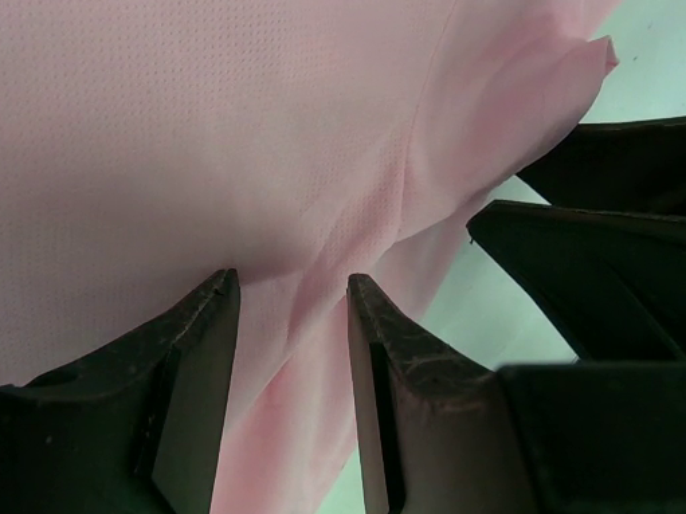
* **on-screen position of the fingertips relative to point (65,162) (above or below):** Below.
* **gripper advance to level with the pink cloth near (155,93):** 1.5 centimeters.
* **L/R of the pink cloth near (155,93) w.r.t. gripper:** Left.
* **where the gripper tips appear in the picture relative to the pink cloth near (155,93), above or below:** Below.
